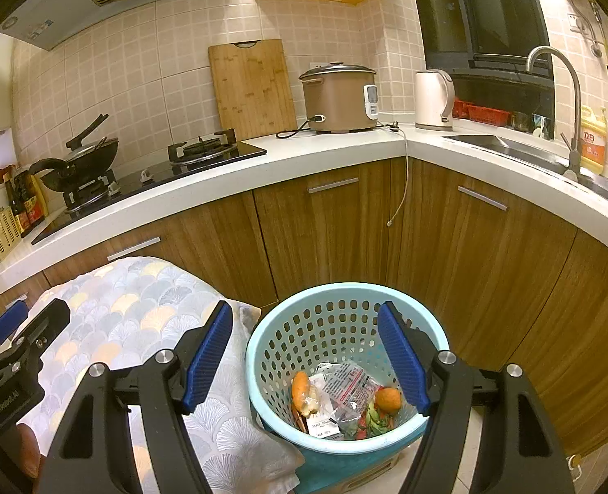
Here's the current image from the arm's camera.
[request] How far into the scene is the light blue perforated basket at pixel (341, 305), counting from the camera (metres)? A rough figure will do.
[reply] 0.43m.
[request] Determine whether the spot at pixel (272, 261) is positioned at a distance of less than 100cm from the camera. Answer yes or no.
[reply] Yes.
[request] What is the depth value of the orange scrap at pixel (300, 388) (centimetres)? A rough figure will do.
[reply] 39cm.
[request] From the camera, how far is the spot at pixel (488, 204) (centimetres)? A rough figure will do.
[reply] 47cm.
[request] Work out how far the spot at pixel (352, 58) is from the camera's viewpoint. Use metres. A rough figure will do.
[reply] 0.99m.
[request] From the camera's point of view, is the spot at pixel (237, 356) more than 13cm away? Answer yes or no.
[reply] Yes.
